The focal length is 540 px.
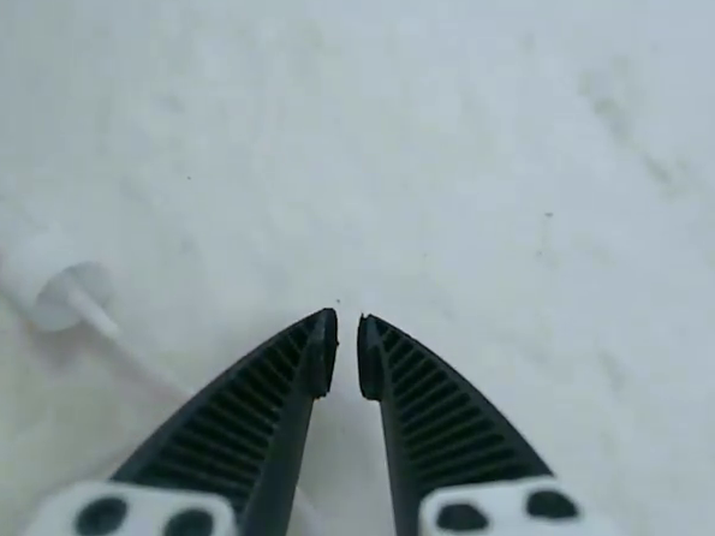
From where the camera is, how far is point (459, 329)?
162mm

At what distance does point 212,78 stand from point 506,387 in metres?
0.14

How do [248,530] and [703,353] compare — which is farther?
[703,353]

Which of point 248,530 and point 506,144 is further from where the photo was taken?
point 506,144

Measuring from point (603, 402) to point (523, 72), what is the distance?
10.7 centimetres

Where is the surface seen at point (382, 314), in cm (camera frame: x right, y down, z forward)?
(0.8, 1.4, 16.6)

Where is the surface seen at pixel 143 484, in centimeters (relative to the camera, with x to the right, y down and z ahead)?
(-3.2, 3.2, 8.2)

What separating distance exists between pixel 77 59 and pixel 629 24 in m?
0.20

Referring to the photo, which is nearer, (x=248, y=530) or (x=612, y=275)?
(x=248, y=530)

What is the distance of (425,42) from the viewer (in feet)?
0.61

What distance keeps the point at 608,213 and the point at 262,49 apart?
12.9 cm

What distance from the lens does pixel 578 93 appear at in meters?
0.17

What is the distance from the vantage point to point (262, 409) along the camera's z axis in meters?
0.10

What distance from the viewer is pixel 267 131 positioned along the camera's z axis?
0.604 feet

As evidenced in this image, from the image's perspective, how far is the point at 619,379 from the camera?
153 millimetres

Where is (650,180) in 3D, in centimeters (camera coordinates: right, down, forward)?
(9.0, -2.7, 16.5)

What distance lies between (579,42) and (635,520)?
146 mm

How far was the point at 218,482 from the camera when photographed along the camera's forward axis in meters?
0.08

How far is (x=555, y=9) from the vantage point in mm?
182

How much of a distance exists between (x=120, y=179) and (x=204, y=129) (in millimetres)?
33

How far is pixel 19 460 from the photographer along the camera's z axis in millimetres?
163
